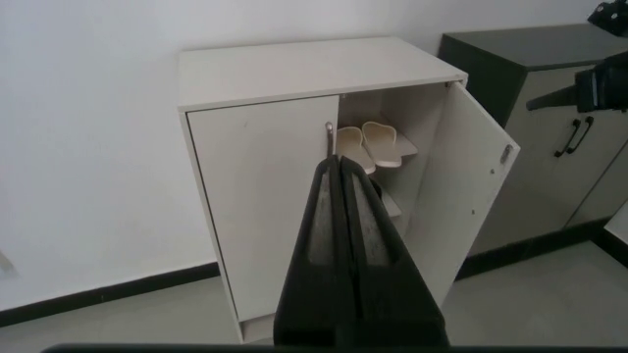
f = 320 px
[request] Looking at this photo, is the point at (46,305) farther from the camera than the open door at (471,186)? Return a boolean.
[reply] true
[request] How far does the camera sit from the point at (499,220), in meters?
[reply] ~1.059 meters
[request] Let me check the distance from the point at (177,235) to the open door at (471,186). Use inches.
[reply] ~34.6 inches
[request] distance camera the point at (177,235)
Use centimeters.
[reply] ~104.9 centimeters
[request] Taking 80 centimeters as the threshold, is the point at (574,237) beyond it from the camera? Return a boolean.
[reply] true
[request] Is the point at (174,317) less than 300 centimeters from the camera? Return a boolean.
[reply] true
